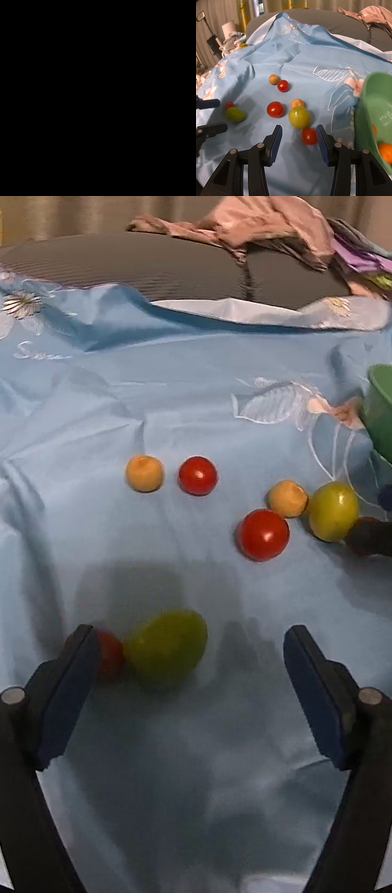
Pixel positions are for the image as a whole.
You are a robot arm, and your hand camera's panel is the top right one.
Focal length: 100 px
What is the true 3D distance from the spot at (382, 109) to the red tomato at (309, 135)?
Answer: Estimated: 19.2 centimeters.
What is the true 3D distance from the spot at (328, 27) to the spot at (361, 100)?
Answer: Estimated: 43.4 centimeters.
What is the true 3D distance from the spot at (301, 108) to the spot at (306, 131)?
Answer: Estimated: 3.6 centimeters.
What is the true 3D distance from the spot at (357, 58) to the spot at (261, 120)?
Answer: Estimated: 39.8 centimeters.
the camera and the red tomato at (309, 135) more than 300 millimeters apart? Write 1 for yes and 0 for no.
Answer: 0
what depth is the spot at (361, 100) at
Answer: The depth is 11.2 centimeters.
